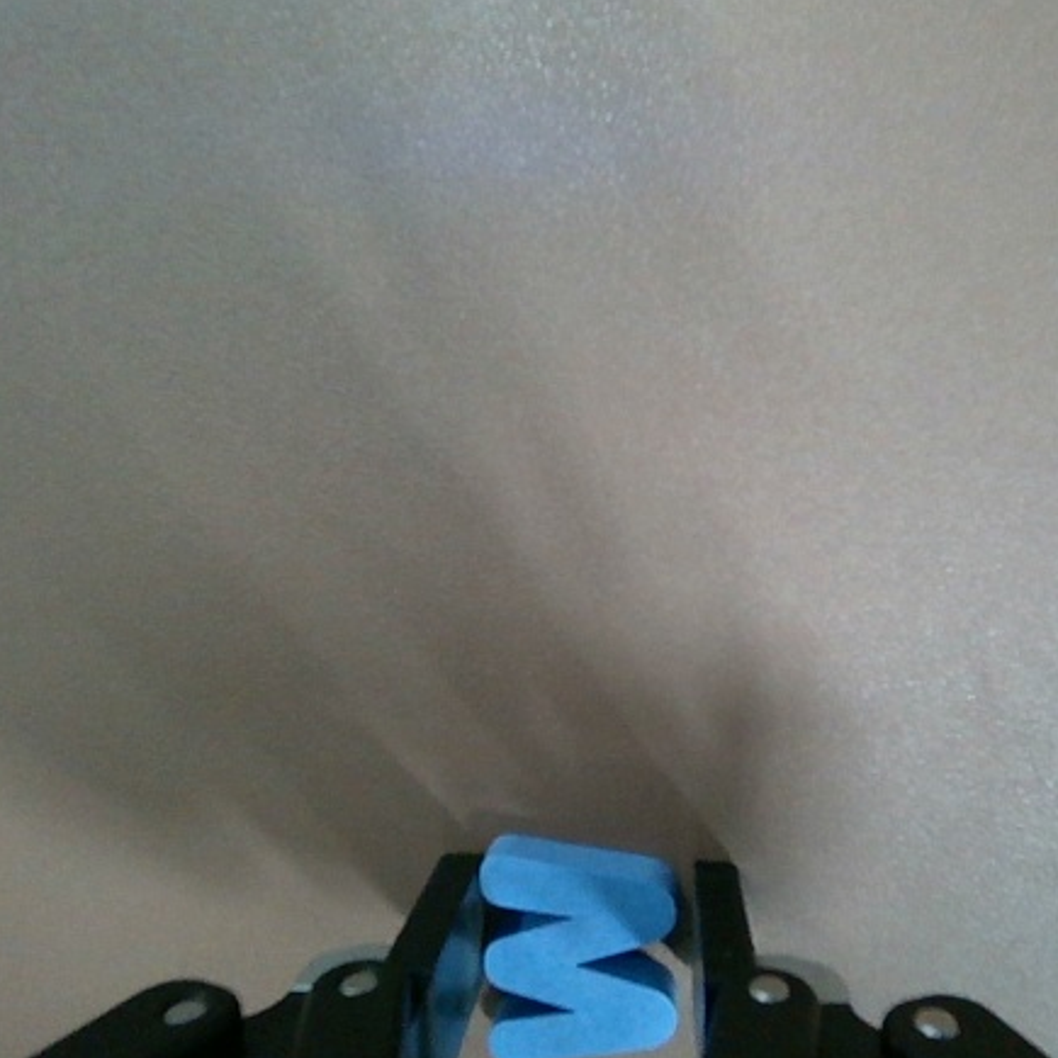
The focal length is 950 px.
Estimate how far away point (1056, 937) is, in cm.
15.3
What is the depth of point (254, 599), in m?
0.148
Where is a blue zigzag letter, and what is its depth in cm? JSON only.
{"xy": [582, 988], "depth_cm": 14.8}
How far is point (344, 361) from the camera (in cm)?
13.9
